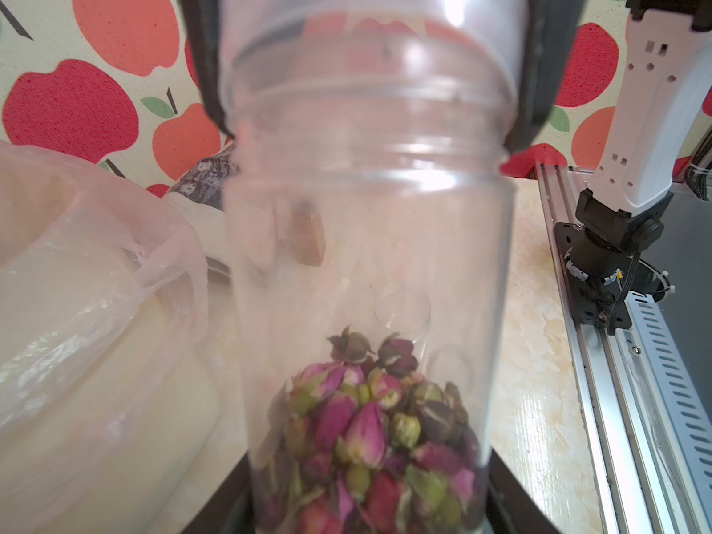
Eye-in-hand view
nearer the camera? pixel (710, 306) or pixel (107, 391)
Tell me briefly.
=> Of pixel (710, 306) and pixel (107, 391), the lower depth value goes to pixel (107, 391).
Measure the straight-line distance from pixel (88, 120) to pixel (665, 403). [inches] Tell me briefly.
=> Going straight from pixel (88, 120) to pixel (665, 403) covers 34 inches.
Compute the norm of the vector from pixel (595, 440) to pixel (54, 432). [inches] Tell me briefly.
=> The distance of pixel (595, 440) from pixel (54, 432) is about 17 inches.
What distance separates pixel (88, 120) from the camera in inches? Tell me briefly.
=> In this image, the depth of pixel (88, 120) is roughly 19 inches.
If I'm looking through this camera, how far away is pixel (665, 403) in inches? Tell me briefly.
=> The estimated depth of pixel (665, 403) from the camera is 13 inches.
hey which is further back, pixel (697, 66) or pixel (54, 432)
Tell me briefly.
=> Between pixel (697, 66) and pixel (54, 432), the greater distance from the camera belongs to pixel (697, 66).
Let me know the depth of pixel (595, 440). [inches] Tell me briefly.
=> Looking through the camera, pixel (595, 440) is about 12 inches away.
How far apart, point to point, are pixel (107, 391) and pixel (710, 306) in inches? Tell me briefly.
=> The Euclidean distance from pixel (107, 391) to pixel (710, 306) measures 27 inches.
